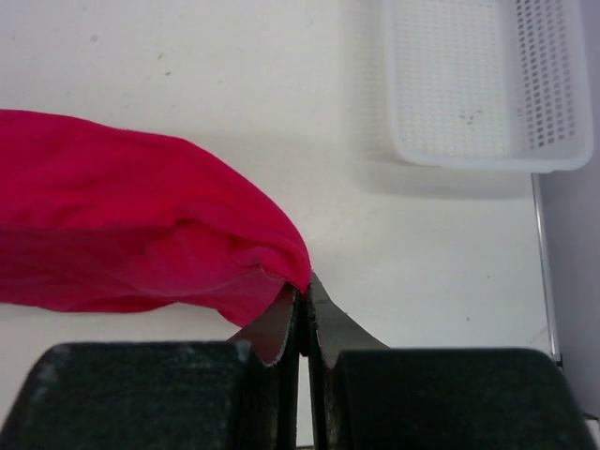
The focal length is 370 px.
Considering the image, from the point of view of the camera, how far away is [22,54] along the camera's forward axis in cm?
47.7

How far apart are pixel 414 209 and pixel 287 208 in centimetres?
17.9

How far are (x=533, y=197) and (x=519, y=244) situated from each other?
0.085 m

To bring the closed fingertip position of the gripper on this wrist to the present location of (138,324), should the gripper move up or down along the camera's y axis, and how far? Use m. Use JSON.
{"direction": "down", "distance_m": 0.098}

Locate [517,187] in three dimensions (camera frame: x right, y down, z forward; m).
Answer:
(0.312, -0.064, 0.545)

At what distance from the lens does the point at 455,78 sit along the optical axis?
55.0 cm

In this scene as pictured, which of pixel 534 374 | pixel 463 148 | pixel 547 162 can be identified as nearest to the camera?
pixel 534 374

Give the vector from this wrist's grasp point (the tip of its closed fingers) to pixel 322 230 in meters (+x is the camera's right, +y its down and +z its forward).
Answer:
(0.021, -0.019, 0.348)

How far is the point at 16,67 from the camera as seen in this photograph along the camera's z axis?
0.473m

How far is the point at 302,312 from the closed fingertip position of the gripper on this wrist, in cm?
4.7

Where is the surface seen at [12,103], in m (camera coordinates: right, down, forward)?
(-0.378, -0.163, 0.467)

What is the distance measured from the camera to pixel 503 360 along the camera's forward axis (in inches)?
1.31

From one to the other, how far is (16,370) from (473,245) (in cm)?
60.4

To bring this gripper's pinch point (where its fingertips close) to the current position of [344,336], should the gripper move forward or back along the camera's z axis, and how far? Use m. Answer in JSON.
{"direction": "back", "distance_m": 0.064}

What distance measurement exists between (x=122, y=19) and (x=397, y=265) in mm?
507

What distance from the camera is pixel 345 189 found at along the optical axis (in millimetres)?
509

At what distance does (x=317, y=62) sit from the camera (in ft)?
1.736

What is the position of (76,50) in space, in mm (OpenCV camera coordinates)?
(-309, -242, 487)

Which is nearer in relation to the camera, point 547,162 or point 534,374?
point 534,374

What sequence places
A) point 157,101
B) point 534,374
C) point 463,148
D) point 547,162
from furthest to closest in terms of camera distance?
point 463,148 > point 157,101 > point 547,162 > point 534,374

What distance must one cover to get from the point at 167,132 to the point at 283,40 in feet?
0.696

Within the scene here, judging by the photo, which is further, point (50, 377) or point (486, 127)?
point (486, 127)

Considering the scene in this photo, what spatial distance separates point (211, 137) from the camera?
19.48 inches

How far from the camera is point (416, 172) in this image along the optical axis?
1.726 feet

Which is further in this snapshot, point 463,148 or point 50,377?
point 463,148

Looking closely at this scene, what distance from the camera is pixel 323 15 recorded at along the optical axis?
0.540m

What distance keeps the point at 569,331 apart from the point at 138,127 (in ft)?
2.211
